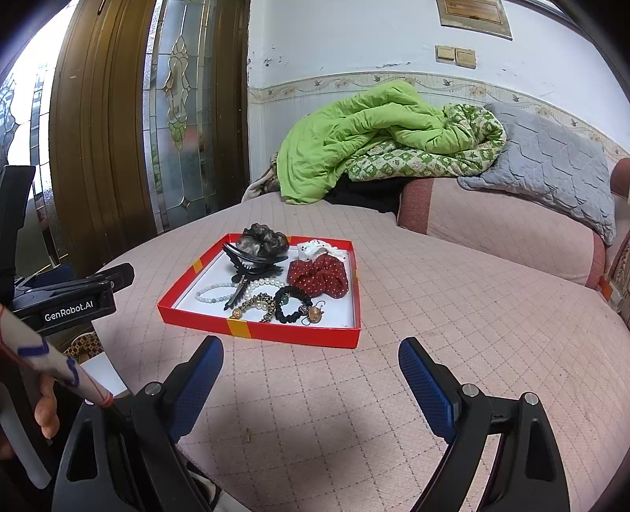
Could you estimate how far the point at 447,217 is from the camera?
0.608 metres

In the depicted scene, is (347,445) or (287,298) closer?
(347,445)

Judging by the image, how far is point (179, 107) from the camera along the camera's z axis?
759mm

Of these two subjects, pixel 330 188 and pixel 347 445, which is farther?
pixel 330 188

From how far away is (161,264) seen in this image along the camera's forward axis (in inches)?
16.97

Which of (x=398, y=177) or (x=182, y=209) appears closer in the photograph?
(x=398, y=177)

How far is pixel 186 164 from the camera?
911 mm

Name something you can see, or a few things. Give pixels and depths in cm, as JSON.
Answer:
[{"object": "red tray", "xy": [260, 333], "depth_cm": 26.5}, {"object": "pink quilted bed", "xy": [453, 315], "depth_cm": 31.8}]

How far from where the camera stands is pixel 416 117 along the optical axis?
2.009 feet

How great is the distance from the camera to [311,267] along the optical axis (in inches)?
13.94

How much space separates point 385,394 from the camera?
209mm

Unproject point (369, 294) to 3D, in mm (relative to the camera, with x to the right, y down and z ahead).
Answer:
(92, 38, 367)

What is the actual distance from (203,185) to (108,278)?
1.060m

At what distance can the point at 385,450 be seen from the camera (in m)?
0.156

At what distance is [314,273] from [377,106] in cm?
71.6

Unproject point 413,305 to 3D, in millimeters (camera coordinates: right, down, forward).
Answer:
(157, 54, 341)

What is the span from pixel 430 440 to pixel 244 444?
0.165m

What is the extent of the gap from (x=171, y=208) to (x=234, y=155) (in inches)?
17.32
